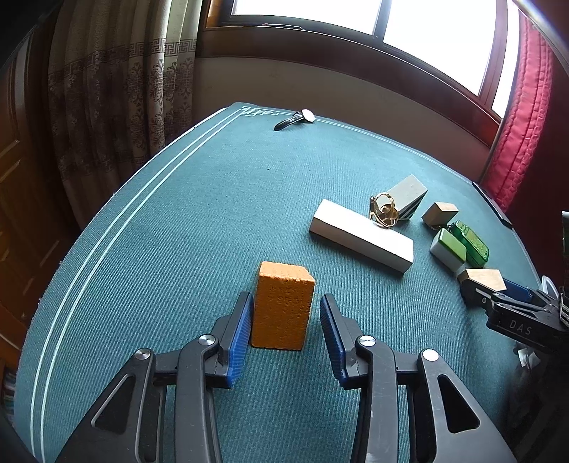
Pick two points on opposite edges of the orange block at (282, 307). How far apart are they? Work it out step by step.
Physical size ≈ 2.9 cm
Edge pixels: (254, 303), (310, 311)
Size in pixels = √((310 − 254)² + (311 − 303)²) = 57 px
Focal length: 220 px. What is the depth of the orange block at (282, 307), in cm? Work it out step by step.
Depth = focal length × physical size ÷ size in pixels = 220 × 2.9 ÷ 57 = 11.2 cm
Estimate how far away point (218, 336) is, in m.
0.079
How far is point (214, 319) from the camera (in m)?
0.117
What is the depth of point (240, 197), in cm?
19.4
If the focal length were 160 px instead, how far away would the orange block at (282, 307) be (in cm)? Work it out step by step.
Depth = focal length × physical size ÷ size in pixels = 160 × 2.9 ÷ 57 = 8.1 cm
